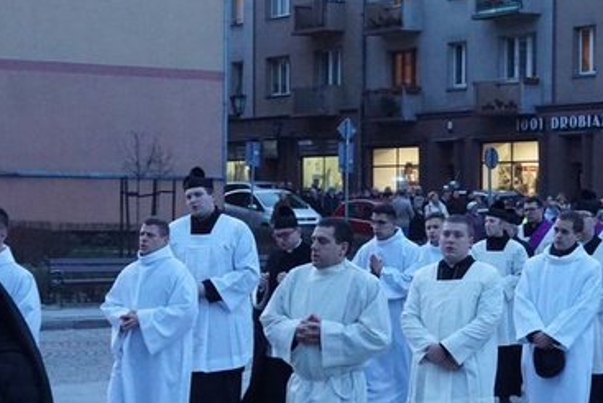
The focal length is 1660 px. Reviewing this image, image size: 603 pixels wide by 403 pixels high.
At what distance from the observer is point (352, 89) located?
189 ft

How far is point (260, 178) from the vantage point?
205 feet

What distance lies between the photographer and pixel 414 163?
55.1 meters

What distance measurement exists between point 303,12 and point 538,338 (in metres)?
48.0

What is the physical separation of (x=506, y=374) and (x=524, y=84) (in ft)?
110

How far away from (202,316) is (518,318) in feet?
7.61

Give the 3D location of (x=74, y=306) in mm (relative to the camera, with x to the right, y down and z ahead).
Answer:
(-3854, 1788, 28232)

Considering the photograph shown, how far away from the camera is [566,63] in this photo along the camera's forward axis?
48.9 m

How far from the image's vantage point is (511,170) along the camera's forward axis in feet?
168

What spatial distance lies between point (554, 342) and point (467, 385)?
1.79m

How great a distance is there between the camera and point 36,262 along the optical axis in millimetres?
31635

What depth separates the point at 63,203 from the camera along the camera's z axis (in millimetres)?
40891

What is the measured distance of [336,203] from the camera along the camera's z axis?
47784 millimetres

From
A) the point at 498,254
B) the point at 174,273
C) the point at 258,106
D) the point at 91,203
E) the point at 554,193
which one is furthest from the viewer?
the point at 258,106

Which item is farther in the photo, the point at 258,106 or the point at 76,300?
the point at 258,106

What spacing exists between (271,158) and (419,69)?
28.7 ft

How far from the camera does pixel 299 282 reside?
9.33 m

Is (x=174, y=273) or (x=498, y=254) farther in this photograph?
(x=498, y=254)

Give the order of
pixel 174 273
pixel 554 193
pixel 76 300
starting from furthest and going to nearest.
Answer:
pixel 554 193
pixel 76 300
pixel 174 273

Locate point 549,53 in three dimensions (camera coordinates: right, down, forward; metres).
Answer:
(7.39, -4.41, 49.50)

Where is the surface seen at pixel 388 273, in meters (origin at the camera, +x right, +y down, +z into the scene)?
(0.79, 0.66, 15.11)

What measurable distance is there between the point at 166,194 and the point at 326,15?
18142mm

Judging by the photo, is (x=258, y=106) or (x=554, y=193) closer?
(x=554, y=193)
